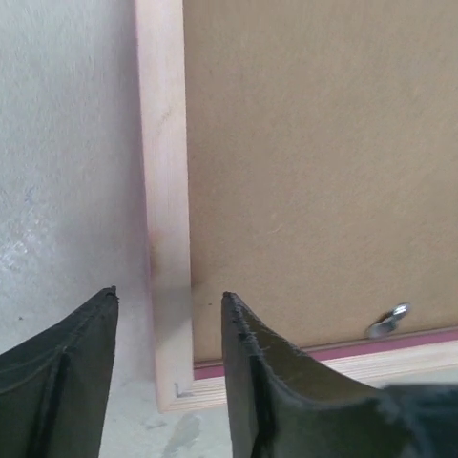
the small metal clip at [385, 324] L-R distance from jaws:
4 in to the right
the small metal clip at [385, 324] depth (from camera):
8 in
